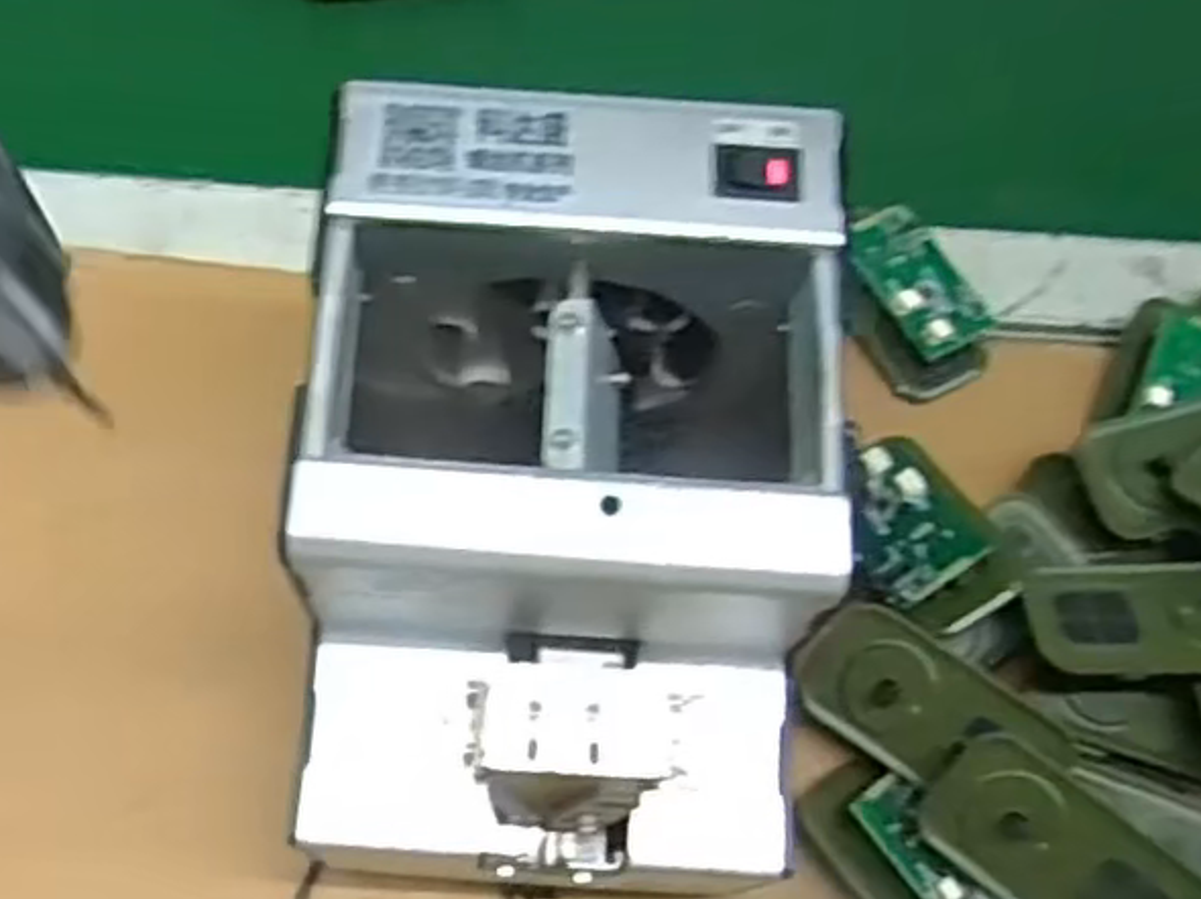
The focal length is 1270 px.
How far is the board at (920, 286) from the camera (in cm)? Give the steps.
Endpoints: (863, 215), (963, 353)
True size ≈ 6.1 cm
Apparent size = √((963 − 863)² + (353 − 215)²) = 170 px
Depth = focal length × true size / apparent size = 1270 × 6.1 / 170 = 45.6 cm
